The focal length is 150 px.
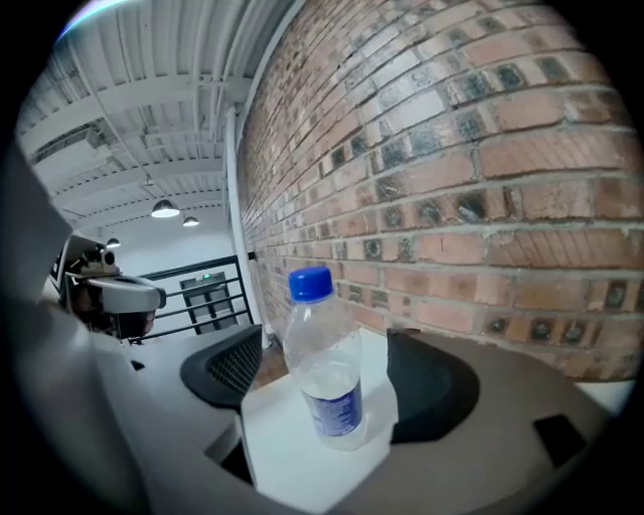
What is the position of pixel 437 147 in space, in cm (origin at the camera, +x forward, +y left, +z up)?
(18.2, -18.7, 17.4)

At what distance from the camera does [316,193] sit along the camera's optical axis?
470mm

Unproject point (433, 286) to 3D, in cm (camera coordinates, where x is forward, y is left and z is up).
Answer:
(23.7, -20.0, -5.9)

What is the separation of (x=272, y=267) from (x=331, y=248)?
2.397 feet

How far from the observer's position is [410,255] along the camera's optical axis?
26.7 centimetres

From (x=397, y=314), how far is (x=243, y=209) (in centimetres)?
205.6

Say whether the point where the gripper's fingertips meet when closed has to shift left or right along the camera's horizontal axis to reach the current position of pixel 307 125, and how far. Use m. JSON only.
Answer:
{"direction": "left", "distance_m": 0.046}

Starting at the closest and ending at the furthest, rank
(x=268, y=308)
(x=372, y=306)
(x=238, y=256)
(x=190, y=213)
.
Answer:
(x=372, y=306) → (x=238, y=256) → (x=268, y=308) → (x=190, y=213)

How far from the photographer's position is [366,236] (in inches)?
13.54

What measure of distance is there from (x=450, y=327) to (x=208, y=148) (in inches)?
152.67

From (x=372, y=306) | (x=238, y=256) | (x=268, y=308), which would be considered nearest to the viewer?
(x=372, y=306)

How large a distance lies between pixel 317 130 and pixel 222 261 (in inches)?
58.49

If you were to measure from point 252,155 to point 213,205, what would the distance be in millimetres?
5612

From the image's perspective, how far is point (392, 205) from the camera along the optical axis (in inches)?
10.85

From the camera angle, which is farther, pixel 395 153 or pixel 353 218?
pixel 353 218

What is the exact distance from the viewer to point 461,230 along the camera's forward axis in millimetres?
186

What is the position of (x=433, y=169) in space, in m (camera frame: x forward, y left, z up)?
(0.199, -0.182, 0.139)

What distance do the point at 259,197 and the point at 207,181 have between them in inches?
162.93

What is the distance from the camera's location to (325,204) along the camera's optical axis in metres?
0.443

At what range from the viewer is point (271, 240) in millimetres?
968

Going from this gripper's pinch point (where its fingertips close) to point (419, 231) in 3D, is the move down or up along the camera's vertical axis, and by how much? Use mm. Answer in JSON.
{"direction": "up", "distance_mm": 92}

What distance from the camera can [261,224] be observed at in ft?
3.702

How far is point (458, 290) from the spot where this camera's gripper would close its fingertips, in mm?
252

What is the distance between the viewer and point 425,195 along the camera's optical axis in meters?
0.222

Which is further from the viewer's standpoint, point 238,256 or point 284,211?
point 238,256

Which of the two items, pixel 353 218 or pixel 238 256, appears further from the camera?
pixel 238 256

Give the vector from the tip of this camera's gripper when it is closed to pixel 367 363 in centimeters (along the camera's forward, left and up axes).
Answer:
(16.8, -10.3, -18.1)
